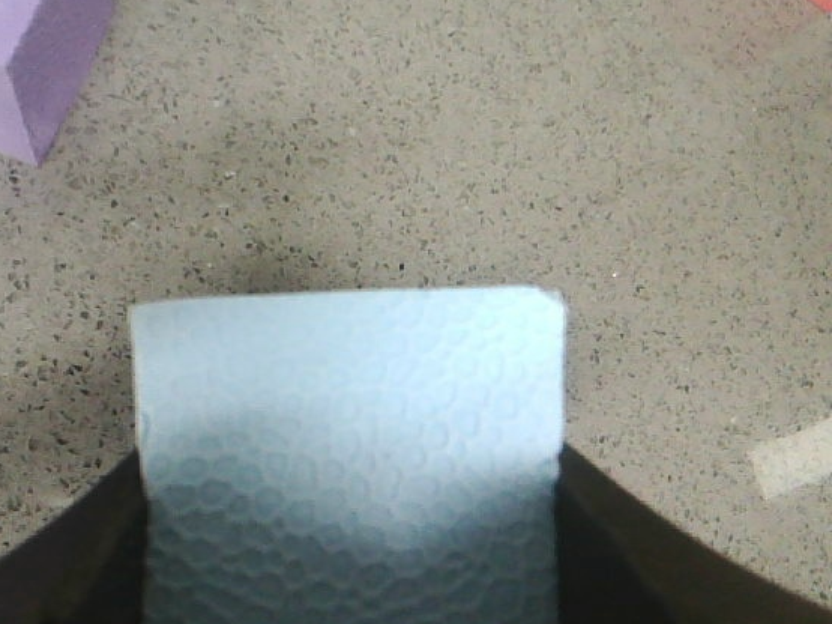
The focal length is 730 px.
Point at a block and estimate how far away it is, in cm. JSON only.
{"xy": [349, 397], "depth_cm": 9.9}
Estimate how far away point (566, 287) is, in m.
0.27
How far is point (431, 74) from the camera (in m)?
0.27
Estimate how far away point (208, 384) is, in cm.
9.8
